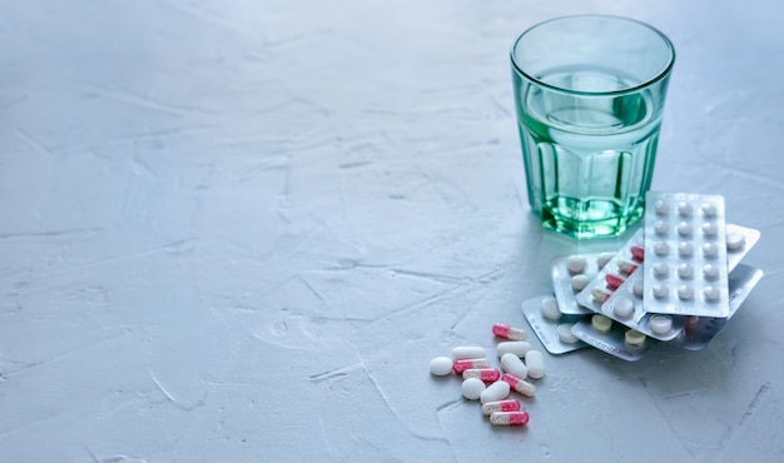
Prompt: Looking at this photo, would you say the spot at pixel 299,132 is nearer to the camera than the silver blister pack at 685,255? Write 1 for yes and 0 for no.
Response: 0

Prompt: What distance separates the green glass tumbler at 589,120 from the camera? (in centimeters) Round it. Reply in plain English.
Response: Close to 79 centimeters.

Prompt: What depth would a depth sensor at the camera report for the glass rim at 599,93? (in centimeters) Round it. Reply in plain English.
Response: 74 centimeters.

